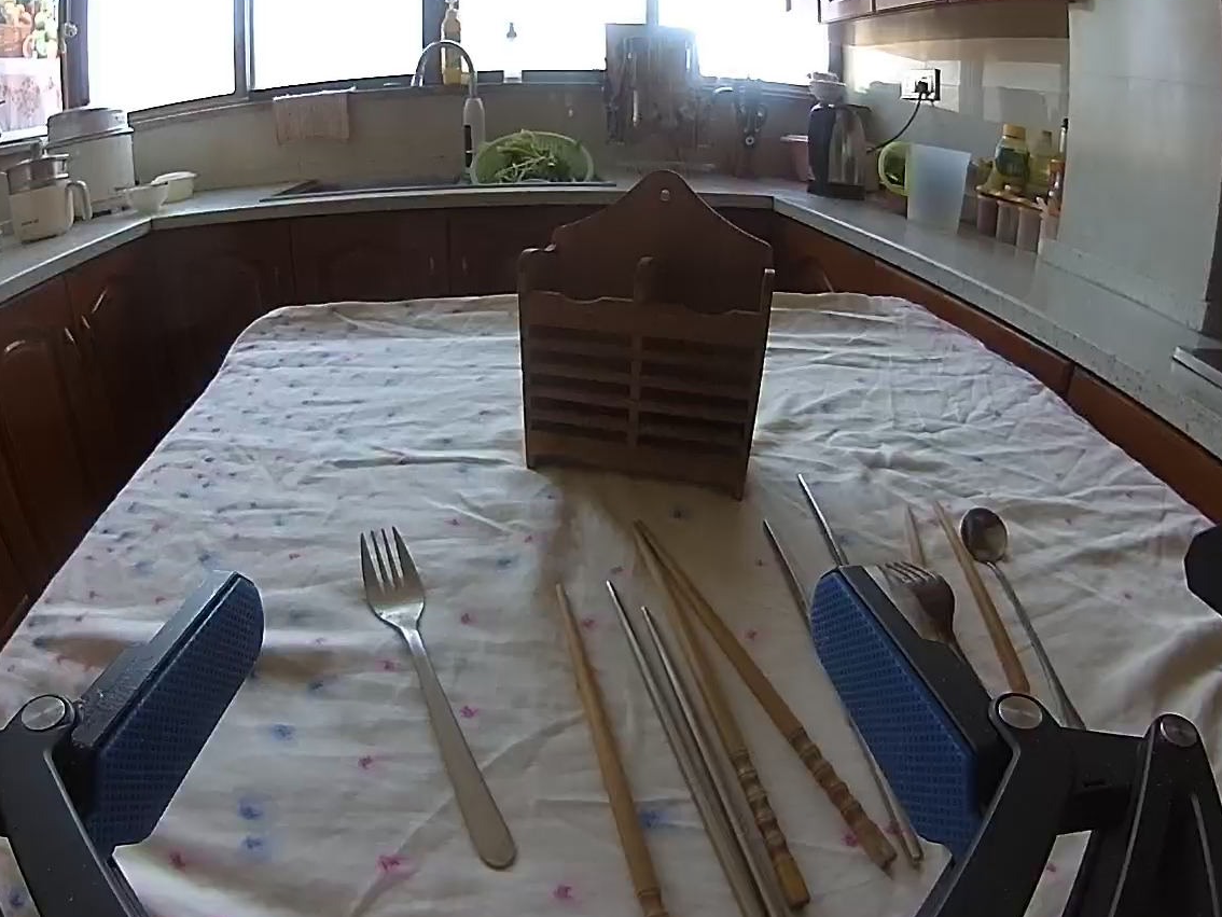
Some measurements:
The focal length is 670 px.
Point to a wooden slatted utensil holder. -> (640, 361)
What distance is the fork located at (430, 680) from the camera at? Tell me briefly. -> The depth is 26.4 cm.
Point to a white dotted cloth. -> (351, 449)
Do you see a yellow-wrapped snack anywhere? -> nope
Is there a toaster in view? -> nope
